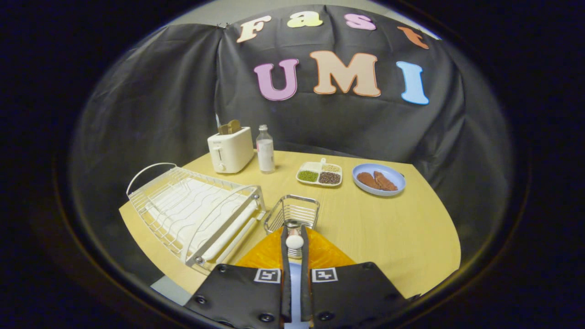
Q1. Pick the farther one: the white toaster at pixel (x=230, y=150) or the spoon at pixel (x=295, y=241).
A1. the white toaster

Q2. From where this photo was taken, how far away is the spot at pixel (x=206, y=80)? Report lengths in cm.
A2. 67.7cm

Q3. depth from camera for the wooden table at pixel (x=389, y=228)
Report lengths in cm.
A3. 27.9cm

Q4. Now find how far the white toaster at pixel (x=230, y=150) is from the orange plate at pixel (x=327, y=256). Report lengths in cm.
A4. 49.3cm

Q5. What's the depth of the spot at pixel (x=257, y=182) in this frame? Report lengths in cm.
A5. 48.7cm

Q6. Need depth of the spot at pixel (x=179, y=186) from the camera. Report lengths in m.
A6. 0.449m

